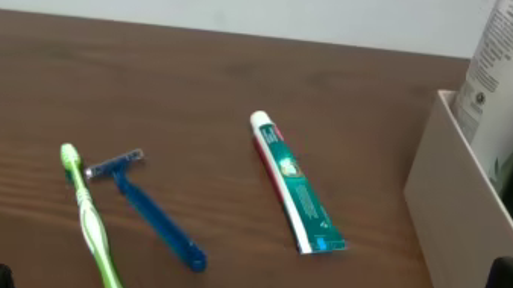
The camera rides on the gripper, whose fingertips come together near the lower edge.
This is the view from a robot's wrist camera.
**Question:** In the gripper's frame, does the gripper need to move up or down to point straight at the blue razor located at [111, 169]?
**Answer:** down

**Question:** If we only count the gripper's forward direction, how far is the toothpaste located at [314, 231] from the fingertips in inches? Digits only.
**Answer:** 7.4

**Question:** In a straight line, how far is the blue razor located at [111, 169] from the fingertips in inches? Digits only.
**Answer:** 11.5

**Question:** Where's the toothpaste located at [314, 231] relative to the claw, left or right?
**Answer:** right

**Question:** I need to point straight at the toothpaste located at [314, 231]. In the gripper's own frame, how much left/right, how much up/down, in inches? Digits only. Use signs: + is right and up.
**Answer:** [2.0, -5.6]

